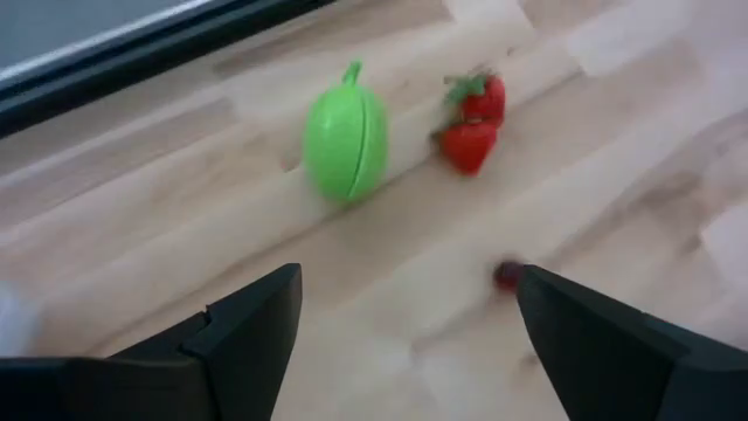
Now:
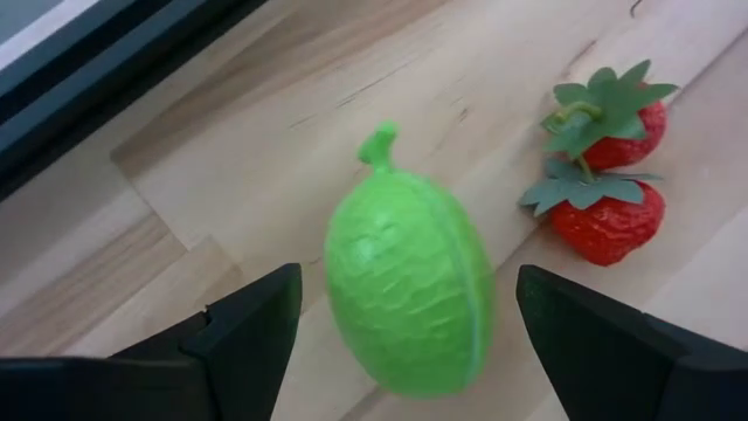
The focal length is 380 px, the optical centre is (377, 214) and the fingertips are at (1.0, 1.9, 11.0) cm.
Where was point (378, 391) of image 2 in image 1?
[329, 217]
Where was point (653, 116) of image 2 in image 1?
[494, 89]
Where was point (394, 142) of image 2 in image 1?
[360, 71]
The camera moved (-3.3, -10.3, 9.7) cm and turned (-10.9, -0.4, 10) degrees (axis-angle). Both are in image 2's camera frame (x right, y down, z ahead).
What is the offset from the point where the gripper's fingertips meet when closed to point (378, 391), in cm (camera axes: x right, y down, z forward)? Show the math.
Match in image 1: (329, 217)
Lens distortion: small
With the camera's turn undone = (329, 217) rotated by (10.9, 0.4, -10) degrees = (326, 153)
Parallax in y = 153 − 391 = -238 px
Pixels from centre = 153 − 214 = -61 px
Depth = (focal length × move down − pixels from centre × move ahead) / parallax = (380 × (-10.3) − (-61) × 9.7) / (-238) = (-3914 − (-591.7)) / (-238) = -3322.3 / (-238) = 14.0 cm
Right of the camera = (x − centre x) × depth / focal length = (378 − 377) × 14.0 / 380 = 0.0 cm
Down from the camera = (y − centre y) × depth / focal length = (391 − 214) × 14.0 / 380 = 6.5 cm
From the fingertips = (right, down, depth) − fingertips = (0.0, 6.5, 14.0) − (1.0, 1.9, 11.0) = (-1.0, 4.6, 3.0) cm
If I closed now, would that point be between the fingertips? no
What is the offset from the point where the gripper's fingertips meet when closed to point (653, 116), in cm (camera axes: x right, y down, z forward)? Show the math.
Match in image 1: (494, 89)
Lens distortion: small
With the camera's turn undone = (494, 89) rotated by (10.9, 0.4, -10) degrees = (475, -19)
Parallax in x = 475 − 653 = -178 px
Pixels from centre = 475 − 377 = 98 px
Depth = (focal length × move right − pixels from centre × move ahead) / parallax = (380 × (-3.3) − 98 × 9.7) / (-178) = (-1254 − 950.6) / (-178) = -2204.6 / (-178) = 12.4 cm
Right of the camera ≈ 9.2 cm
Down from the camera ≈ -3.3 cm
From the fingertips = (right, down, depth) − fingertips = (9.2, -3.3, 12.4) − (1.0, 1.9, 11.0) = (8.2, -5.2, 1.4) cm
If I closed now, would that point be between the fingertips? no
